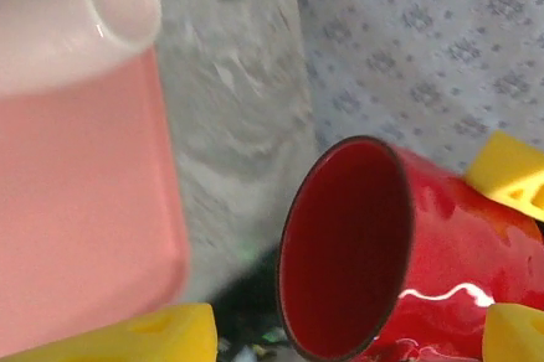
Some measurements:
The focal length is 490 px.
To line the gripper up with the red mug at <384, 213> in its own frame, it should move 1.7 cm to the right and 5.4 cm down.
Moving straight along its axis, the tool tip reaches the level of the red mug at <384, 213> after 12.2 cm.
